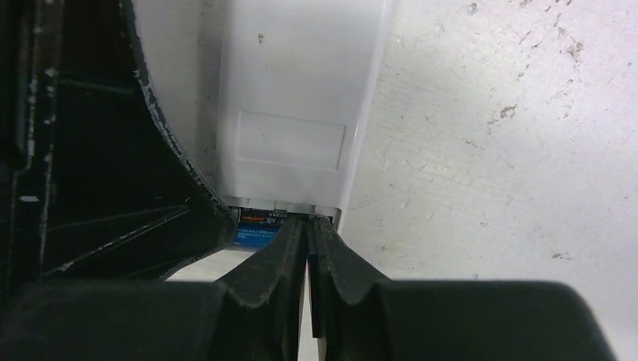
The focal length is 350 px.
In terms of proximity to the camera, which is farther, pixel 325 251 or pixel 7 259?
pixel 325 251

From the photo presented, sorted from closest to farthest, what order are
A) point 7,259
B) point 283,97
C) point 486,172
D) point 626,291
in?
1. point 7,259
2. point 283,97
3. point 486,172
4. point 626,291

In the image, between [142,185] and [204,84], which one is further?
[204,84]

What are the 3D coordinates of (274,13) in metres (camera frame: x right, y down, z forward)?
(-0.014, -0.053, 0.109)

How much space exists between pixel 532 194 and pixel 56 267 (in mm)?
185

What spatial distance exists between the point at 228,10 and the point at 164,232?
73 mm

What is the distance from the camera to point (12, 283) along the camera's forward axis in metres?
0.064

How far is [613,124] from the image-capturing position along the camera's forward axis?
0.512 ft

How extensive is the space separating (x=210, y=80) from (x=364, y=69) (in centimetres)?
5.9

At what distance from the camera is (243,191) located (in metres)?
0.134

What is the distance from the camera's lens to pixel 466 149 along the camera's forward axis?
0.155m

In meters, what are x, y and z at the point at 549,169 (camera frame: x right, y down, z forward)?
(0.107, -0.005, 0.163)

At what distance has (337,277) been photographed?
81mm

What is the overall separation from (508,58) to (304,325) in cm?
16.1

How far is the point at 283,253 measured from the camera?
10.0 centimetres

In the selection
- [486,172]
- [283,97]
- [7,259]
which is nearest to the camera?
[7,259]

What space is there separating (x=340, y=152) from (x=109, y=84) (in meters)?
0.081

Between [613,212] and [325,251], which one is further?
[613,212]

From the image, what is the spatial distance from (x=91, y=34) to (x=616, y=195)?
22.0 centimetres

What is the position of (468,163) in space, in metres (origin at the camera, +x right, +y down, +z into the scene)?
(0.067, -0.008, 0.158)

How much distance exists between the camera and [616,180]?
0.168m

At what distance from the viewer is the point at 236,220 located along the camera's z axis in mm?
141

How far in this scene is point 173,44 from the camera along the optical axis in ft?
0.415
